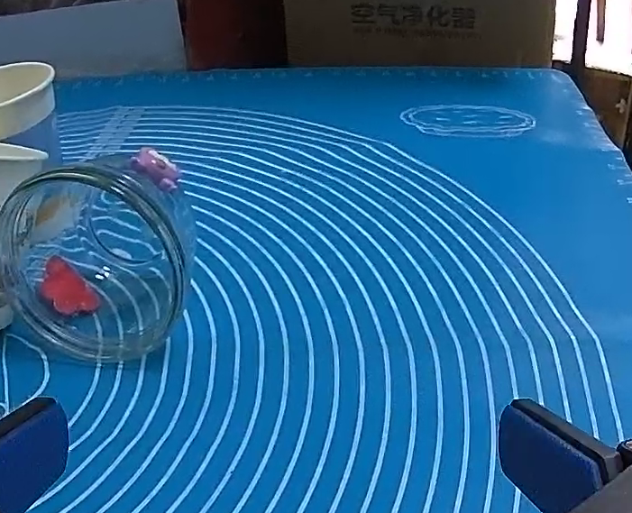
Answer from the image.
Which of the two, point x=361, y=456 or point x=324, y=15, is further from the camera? My answer is point x=324, y=15.
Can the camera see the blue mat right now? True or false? true
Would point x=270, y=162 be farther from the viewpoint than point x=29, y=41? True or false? false
